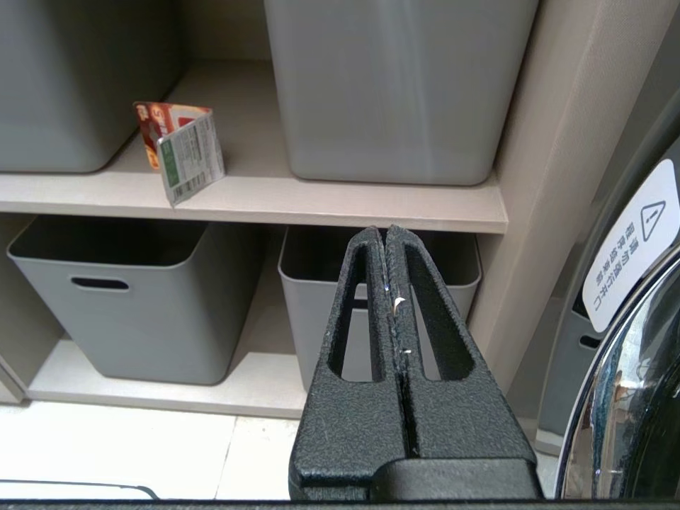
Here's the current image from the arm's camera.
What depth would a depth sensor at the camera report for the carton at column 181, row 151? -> 47.9 cm.
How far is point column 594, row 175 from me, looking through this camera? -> 36.9 cm.
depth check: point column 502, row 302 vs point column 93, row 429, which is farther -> Point column 93, row 429.
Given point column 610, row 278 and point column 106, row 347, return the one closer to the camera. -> Point column 610, row 278.
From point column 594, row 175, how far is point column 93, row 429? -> 83.2 cm.
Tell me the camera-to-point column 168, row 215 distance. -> 51.2 cm.
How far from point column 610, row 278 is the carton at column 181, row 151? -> 40.8 cm.
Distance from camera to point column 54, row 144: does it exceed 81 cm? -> No.
